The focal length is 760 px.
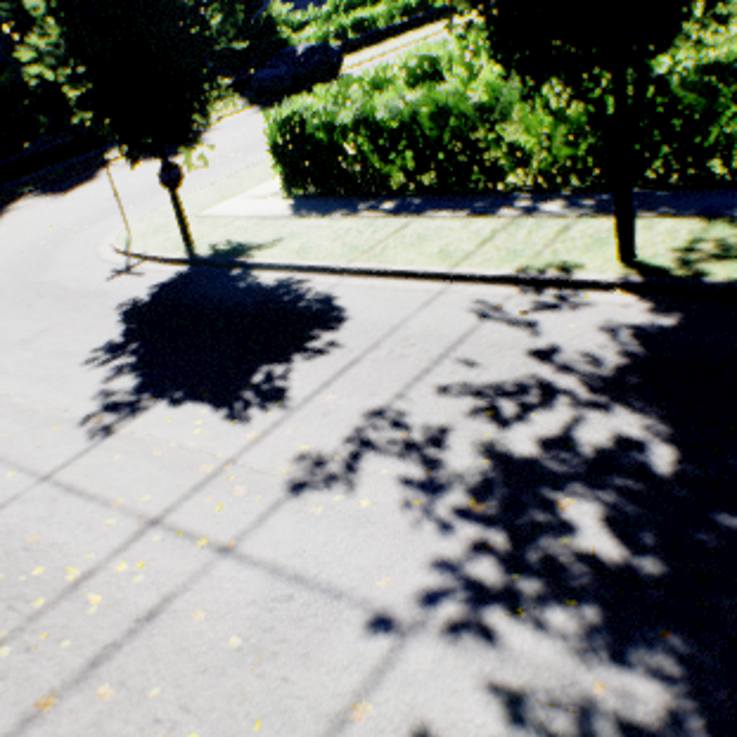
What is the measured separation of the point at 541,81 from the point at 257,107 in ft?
80.4

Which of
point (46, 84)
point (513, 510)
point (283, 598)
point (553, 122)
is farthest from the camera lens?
point (46, 84)

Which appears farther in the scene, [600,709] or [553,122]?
[553,122]

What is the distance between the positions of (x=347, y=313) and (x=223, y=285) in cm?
293

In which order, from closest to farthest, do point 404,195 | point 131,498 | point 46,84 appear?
point 131,498
point 404,195
point 46,84

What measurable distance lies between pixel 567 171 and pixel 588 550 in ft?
26.3

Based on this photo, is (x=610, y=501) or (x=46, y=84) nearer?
(x=610, y=501)

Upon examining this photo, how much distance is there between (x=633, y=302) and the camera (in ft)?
28.4

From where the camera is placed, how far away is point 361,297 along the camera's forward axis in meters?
10.3

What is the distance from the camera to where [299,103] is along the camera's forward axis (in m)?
15.2

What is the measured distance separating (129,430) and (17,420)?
1815 millimetres

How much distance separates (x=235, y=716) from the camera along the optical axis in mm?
4580

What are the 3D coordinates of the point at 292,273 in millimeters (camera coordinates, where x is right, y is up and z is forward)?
(-1216, 1470, 11788)

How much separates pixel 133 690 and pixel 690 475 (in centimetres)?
428

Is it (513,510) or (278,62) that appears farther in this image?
(278,62)

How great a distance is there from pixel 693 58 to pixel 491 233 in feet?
12.1

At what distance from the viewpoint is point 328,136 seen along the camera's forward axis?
14290mm

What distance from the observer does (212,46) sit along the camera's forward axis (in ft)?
39.1

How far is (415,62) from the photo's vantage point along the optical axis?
59.2 ft

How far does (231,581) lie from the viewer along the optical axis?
5.68 m

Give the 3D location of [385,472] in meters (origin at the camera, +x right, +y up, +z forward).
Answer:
(0.12, -0.91, 6.60)

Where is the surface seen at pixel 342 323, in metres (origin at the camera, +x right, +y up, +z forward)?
(-0.36, 0.57, 9.66)

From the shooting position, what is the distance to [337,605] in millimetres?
5279
